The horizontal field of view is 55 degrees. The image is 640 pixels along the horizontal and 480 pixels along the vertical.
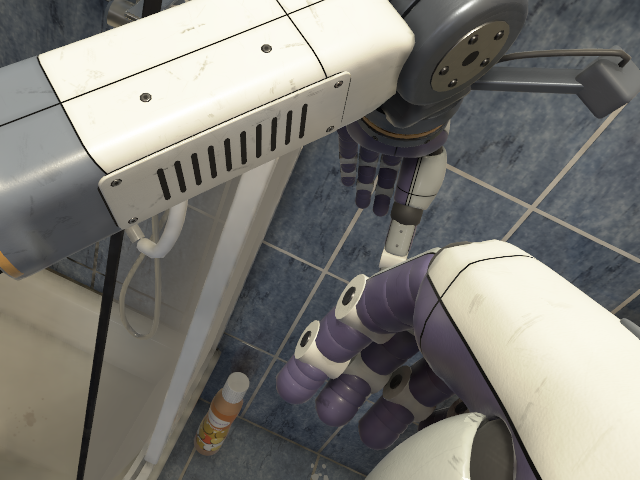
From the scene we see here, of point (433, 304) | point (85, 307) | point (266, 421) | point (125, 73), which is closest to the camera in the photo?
point (433, 304)

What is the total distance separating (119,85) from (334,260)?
0.940 m

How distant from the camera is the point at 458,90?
0.994 feet

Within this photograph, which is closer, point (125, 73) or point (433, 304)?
point (433, 304)

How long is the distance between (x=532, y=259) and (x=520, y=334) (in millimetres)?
31

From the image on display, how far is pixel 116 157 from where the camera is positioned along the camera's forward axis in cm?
21.2

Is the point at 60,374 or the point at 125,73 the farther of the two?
the point at 60,374

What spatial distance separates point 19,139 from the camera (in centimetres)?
20.6

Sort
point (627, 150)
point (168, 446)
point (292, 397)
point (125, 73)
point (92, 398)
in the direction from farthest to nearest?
point (168, 446) → point (627, 150) → point (92, 398) → point (125, 73) → point (292, 397)

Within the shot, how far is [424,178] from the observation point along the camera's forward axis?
0.399 m

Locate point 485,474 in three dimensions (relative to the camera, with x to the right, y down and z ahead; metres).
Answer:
(0.025, 0.035, 0.091)

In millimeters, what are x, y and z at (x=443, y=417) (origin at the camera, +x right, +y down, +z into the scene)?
(41, 59, 203)

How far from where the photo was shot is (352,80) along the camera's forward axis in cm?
25.0

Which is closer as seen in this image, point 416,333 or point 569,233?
point 416,333

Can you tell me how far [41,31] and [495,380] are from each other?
3.547ft

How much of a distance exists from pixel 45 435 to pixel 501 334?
1.468m

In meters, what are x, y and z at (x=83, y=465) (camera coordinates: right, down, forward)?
(-0.365, 0.348, 0.941)

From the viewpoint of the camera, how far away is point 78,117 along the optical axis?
21.2 centimetres

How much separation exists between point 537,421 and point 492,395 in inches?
0.51

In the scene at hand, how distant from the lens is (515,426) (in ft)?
0.296

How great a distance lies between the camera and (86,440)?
0.870 meters

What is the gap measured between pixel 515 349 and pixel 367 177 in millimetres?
416

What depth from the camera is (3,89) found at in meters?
0.214
